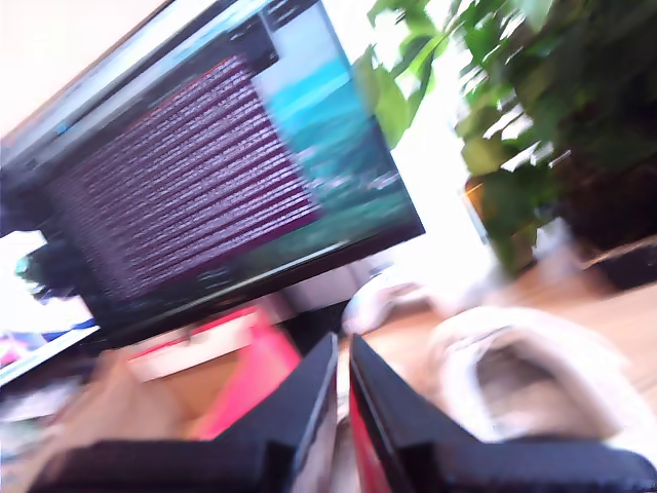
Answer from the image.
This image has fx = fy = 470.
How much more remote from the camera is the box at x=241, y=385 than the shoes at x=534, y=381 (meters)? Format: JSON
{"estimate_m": 0.166}
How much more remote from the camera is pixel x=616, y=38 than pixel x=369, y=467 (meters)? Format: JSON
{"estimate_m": 0.313}
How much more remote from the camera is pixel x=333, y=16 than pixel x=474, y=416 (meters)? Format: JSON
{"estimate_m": 0.180}
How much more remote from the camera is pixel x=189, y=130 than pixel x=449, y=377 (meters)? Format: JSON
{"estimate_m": 0.245}
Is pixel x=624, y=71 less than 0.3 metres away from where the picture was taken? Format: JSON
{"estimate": false}
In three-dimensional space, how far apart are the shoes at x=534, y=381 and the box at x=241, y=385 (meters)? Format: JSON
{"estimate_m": 0.271}
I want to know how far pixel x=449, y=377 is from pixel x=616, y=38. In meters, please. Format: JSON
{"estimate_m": 0.343}
